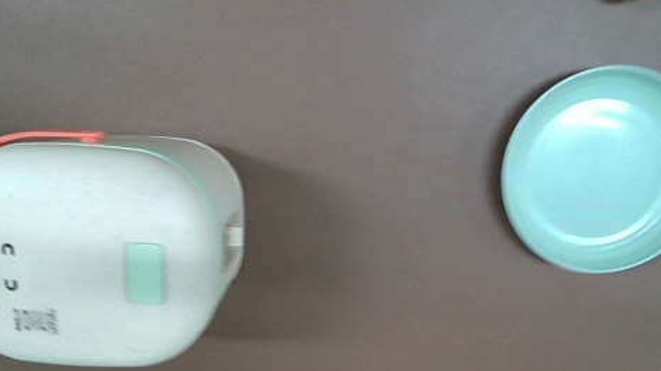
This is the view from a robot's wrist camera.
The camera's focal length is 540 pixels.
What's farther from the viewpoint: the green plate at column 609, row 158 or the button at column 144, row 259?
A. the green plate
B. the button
A
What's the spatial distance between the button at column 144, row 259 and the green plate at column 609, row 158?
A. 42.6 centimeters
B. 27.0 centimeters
A
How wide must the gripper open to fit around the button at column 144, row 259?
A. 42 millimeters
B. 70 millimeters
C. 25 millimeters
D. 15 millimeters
C
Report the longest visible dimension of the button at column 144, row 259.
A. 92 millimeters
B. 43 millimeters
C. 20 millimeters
B
